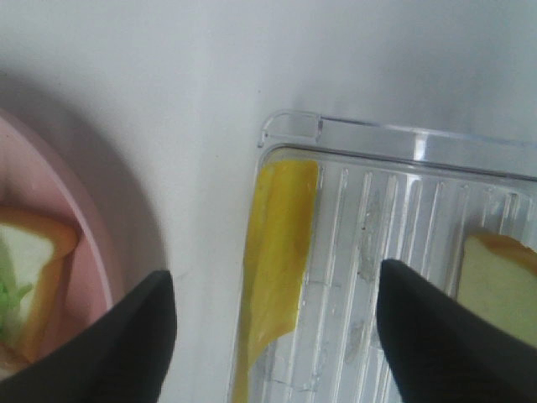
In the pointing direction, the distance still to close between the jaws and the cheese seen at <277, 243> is 6.3cm.
